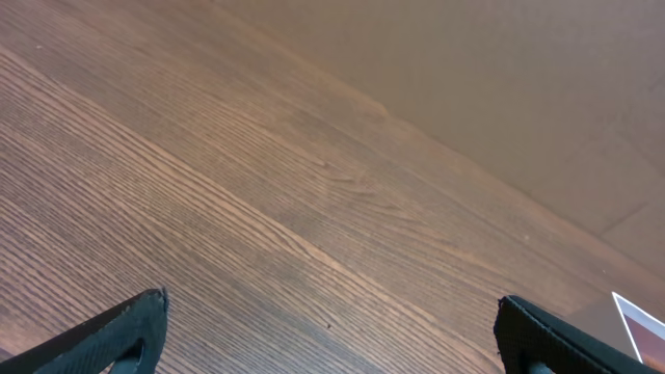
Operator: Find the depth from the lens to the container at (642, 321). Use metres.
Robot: 0.284 m
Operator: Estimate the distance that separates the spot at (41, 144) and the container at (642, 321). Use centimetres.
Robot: 51.6 cm
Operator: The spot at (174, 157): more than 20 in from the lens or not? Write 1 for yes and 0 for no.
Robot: 0
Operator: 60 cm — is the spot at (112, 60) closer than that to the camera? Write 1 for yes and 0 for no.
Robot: 1
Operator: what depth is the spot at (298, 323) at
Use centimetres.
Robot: 25.1 cm
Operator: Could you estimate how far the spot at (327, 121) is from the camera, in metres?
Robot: 0.480 m
